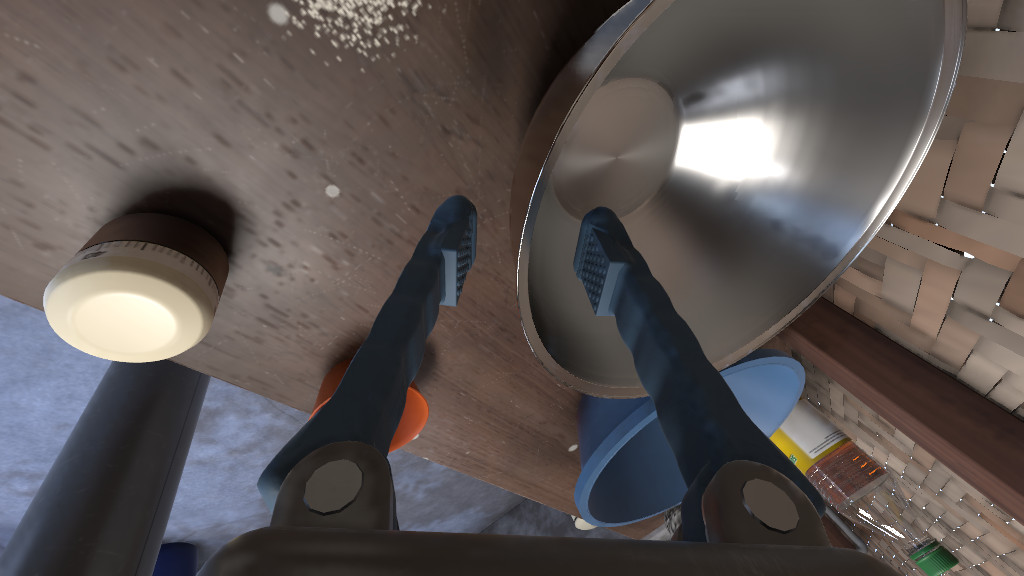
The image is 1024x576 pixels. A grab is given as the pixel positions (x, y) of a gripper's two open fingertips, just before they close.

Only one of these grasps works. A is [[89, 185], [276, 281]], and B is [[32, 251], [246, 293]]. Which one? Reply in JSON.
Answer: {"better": "B", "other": "slips"}

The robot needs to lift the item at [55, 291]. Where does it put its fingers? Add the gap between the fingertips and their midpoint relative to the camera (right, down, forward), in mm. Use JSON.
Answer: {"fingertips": [[38, 249], [237, 313]], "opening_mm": 84, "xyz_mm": [-191, -1, 209]}

